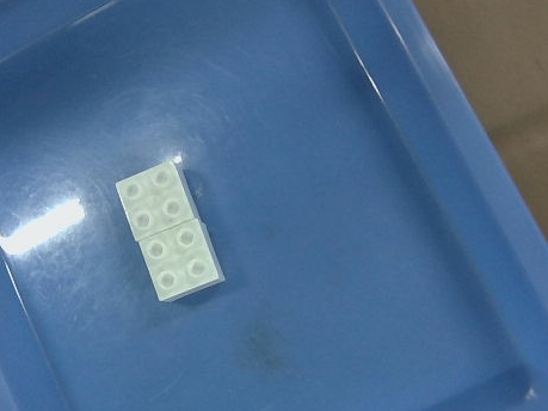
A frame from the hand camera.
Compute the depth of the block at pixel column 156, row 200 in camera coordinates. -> 276 mm, roughly.
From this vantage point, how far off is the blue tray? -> That's 273 mm.
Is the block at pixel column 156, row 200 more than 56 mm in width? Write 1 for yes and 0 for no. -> 0
